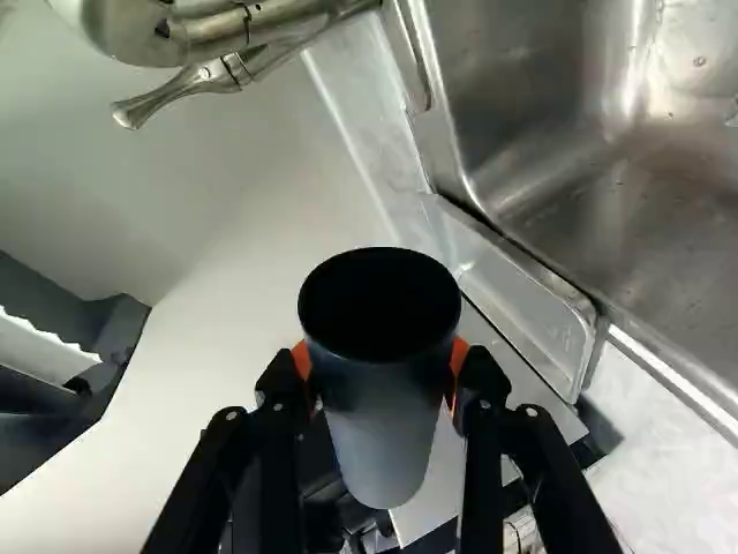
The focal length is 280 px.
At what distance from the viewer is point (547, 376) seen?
1.352ft

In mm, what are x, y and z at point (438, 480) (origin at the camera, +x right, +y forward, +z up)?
(84, 387, -274)

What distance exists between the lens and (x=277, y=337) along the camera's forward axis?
2.014 ft

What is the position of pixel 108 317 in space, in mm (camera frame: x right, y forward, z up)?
(-394, 398, -46)

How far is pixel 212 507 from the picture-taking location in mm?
94

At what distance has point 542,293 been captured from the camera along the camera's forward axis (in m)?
0.333

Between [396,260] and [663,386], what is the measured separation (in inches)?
10.14

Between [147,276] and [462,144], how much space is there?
51.0 centimetres

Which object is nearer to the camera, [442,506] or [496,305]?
[442,506]

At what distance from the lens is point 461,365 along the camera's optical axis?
0.145 meters

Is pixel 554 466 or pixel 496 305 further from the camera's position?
pixel 496 305

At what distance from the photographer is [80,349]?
28.6cm

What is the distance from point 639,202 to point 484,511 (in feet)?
1.111

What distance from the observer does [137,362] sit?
529 mm

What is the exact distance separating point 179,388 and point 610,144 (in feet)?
2.815

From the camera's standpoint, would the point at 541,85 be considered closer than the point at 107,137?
Yes

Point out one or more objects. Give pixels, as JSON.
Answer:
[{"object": "dark grey cup", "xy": [385, 432]}, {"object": "shallow metal tray", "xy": [520, 307]}]

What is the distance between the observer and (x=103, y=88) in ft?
1.000
